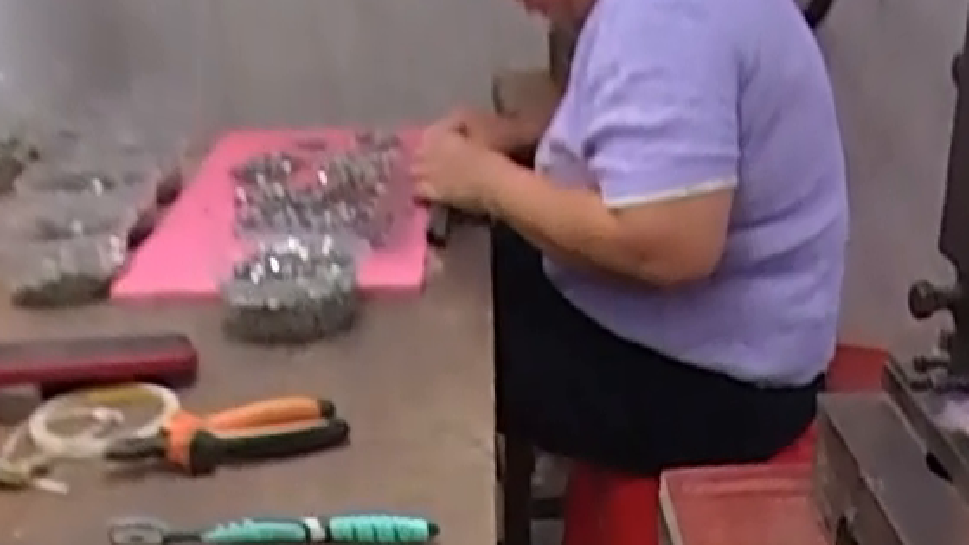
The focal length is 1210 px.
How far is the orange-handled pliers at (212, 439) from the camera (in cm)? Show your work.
Opposite edges: (105, 455), (347, 423)
True size across the view ≈ 16.4 cm
Apparent size = sqrt((347 - 105)^2 + (455 - 423)^2) = 244 px
Depth = focal length * true size / apparent size = 1210 * 16.4 / 244 = 81.3 cm
